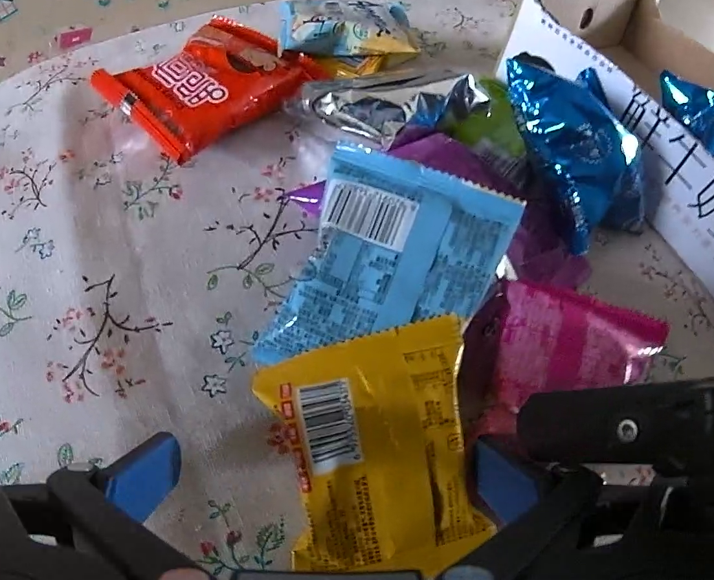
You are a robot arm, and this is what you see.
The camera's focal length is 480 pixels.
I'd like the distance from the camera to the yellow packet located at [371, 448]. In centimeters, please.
Roughly 13.3 cm.

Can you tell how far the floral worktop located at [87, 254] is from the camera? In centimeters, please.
About 18.3 cm.

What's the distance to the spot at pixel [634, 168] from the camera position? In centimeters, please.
Somewhere near 18.6 cm.

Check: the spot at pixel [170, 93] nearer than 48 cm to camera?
Yes.

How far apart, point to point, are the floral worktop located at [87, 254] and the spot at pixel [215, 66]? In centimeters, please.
11.4 cm

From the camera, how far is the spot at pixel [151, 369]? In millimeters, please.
Roughly 163 mm.

